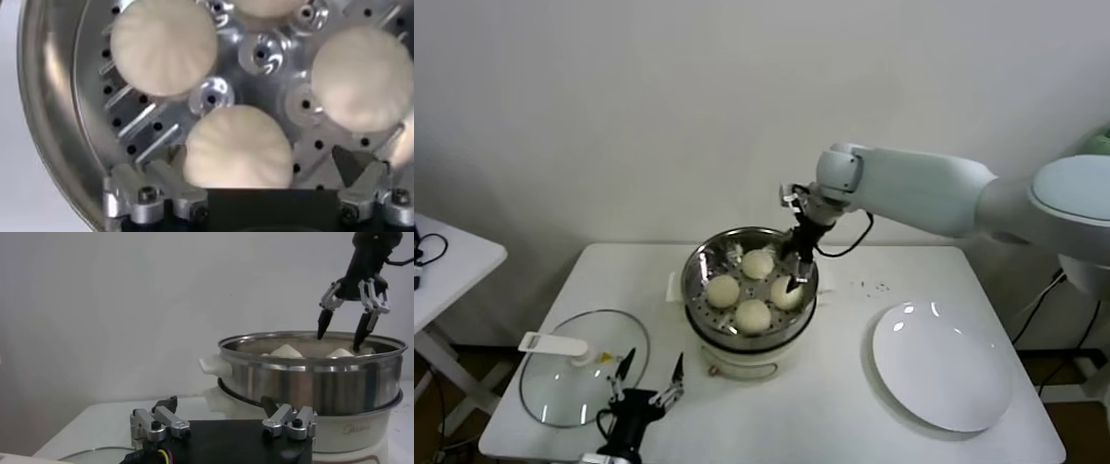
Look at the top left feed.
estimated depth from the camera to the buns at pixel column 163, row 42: 26.3 centimeters.
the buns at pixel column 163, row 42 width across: 7.6 centimeters.
